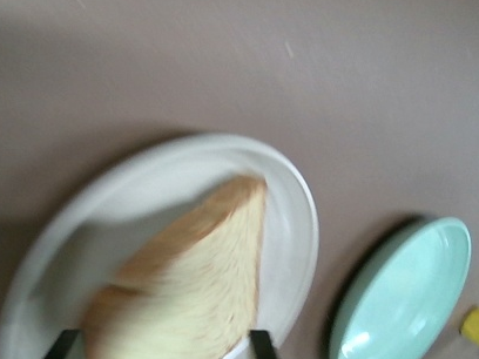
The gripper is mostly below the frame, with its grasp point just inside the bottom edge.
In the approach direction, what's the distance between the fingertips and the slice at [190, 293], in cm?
approximately 5.8 centimetres
